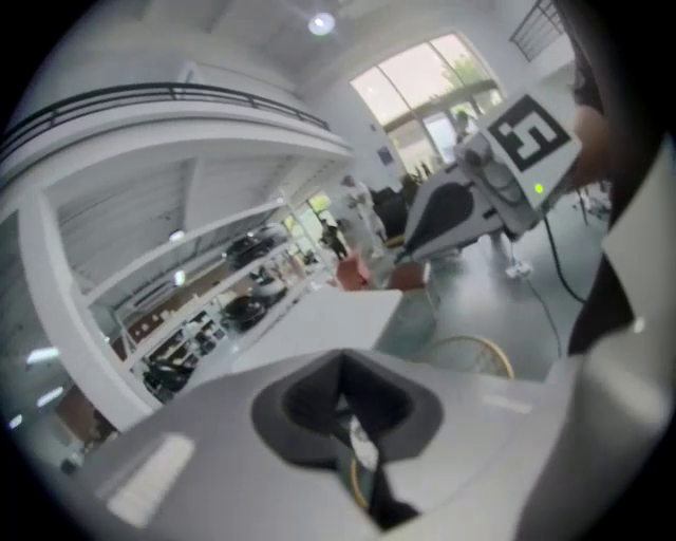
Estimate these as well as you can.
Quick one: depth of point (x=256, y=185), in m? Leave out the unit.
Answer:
2.795
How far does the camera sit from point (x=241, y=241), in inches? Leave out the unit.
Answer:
48.7
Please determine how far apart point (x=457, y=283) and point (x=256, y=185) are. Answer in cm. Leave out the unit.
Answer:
372.7
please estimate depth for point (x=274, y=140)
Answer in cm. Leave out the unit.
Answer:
150.6
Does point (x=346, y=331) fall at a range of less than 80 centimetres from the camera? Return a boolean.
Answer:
true
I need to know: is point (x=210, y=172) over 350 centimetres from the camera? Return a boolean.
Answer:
false
